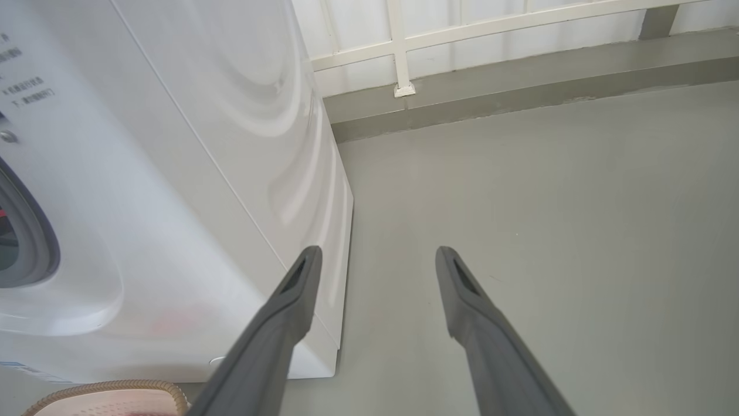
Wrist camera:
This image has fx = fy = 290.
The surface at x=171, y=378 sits 437 mm from the camera.
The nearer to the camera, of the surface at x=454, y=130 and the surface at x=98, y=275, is the surface at x=98, y=275.
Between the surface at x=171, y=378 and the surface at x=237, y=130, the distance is 427 mm.
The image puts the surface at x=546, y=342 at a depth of 418 mm.
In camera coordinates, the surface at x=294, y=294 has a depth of 78 mm.
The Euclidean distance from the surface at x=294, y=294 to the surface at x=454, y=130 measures 890 mm.
